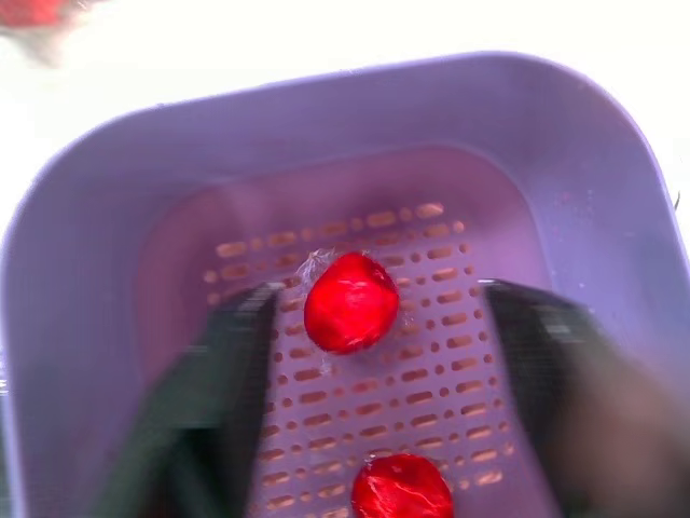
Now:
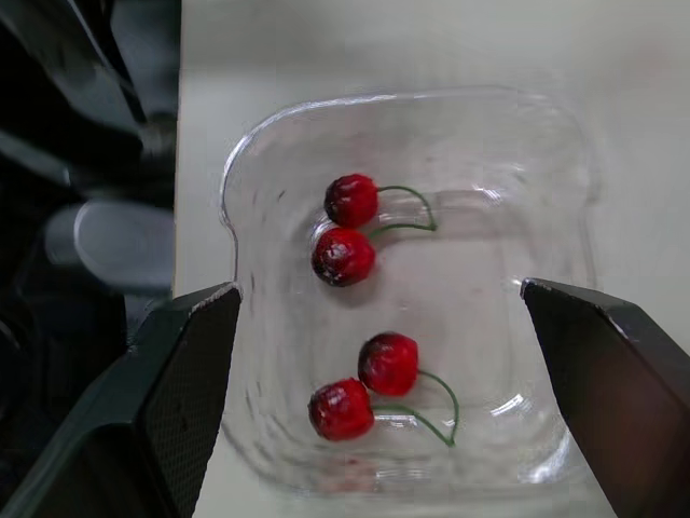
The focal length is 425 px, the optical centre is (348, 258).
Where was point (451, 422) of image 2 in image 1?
out of view
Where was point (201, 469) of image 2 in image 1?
on the gripper
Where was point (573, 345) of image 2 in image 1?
on the gripper
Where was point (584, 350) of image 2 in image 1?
on the gripper
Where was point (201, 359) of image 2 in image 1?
on the gripper
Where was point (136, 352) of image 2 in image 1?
on the gripper
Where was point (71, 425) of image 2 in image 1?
on the gripper
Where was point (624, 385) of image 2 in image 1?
on the gripper
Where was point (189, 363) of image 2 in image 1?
on the gripper
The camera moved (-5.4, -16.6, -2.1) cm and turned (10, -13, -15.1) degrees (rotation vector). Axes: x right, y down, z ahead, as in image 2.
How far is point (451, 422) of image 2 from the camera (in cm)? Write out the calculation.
Same point in image 1: out of view, so can't triangulate
Depth ~ 21.1 cm
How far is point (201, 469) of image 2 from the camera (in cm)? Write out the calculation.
Same point in image 1: it moves with the camera, so can't triangulate
Depth ~ 7.1 cm
